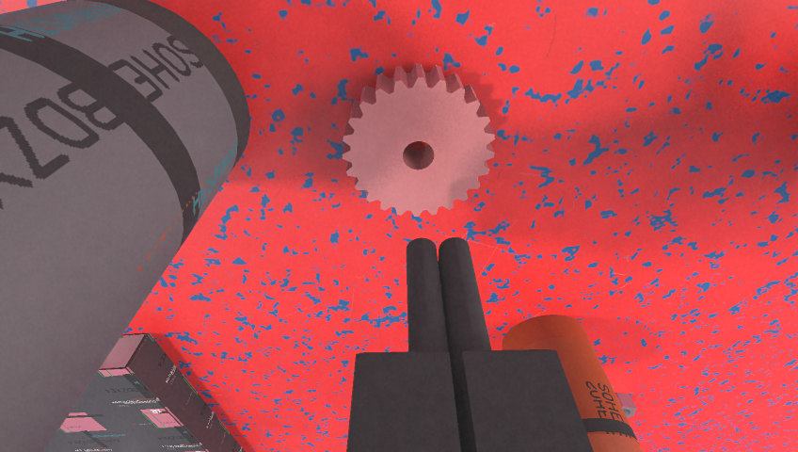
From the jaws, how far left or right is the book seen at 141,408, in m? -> 0.170m to the left
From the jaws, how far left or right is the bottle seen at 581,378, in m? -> 0.078m to the right
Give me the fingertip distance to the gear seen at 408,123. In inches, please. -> 1.9in
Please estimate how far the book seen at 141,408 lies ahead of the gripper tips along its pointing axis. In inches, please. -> 0.9in
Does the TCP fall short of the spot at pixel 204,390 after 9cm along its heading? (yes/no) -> No
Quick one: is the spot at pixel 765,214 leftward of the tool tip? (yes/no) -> No
